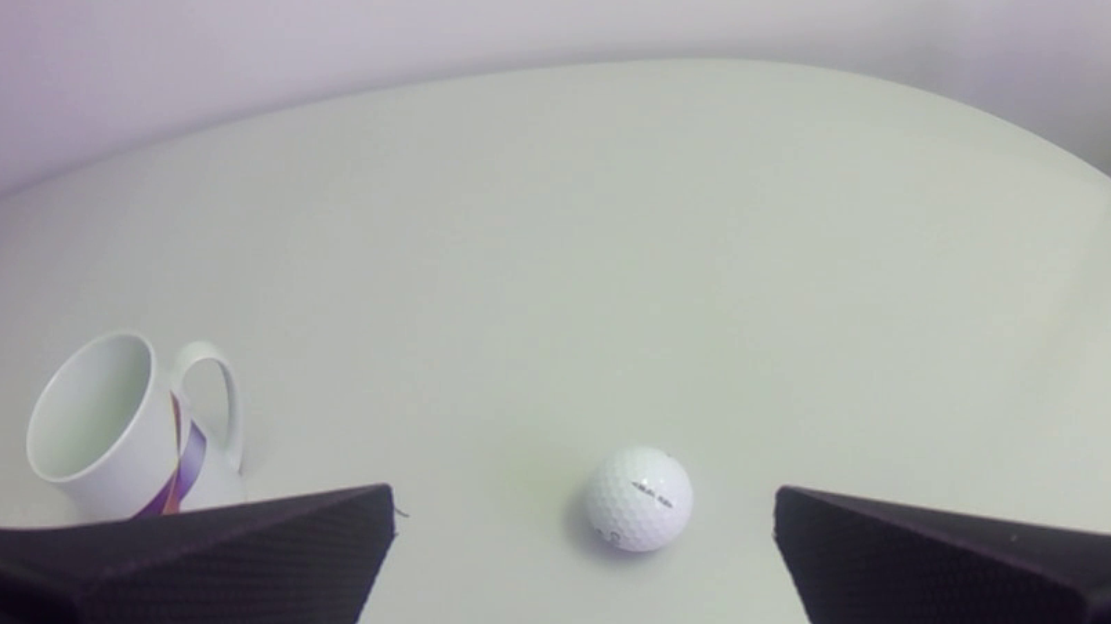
Width-wise, the white golf ball at (637, 492) comes in at 4.2cm.
